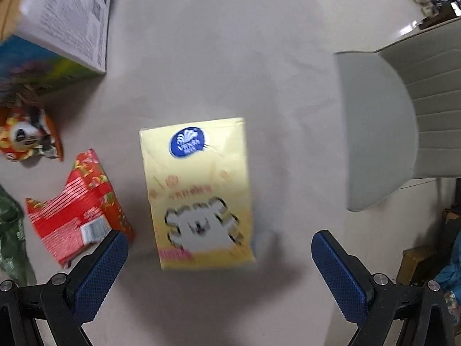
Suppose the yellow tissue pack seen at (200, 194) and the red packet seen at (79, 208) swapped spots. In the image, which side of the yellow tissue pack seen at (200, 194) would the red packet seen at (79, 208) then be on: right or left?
right
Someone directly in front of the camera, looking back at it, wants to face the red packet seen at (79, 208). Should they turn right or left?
right
